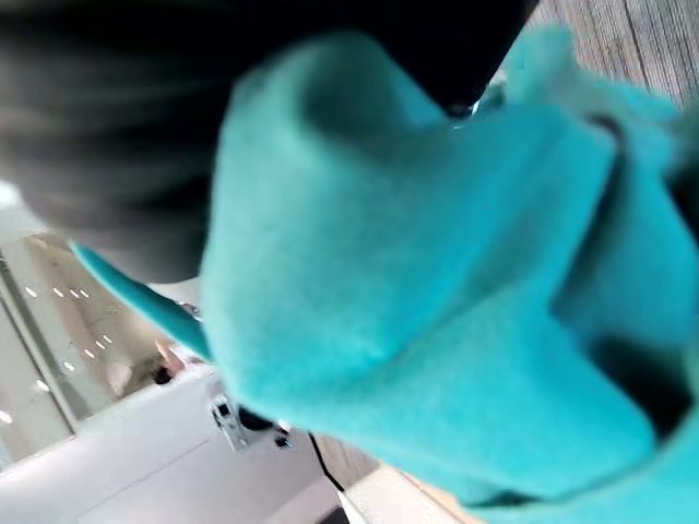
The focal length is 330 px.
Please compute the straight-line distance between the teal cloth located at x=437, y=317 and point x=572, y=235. 0.9 inches.
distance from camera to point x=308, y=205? 2.0 inches.
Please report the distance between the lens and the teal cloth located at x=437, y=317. 2.1 inches.
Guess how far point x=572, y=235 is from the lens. 1.9 inches.
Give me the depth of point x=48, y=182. 2.5 inches.
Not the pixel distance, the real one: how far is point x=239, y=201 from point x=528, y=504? 3.0 inches.
